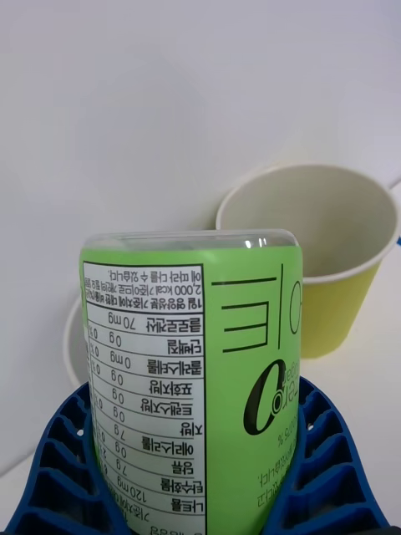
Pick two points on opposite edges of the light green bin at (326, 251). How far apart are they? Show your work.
Real size ~ 20.4 cm
Opposite edges: (274, 168), (363, 300)
Size in pixels = sqrt((363 - 274)**2 + (300 - 168)**2) = 159 px
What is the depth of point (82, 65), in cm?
27.5
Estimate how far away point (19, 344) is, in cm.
38.1
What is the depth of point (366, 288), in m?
0.371
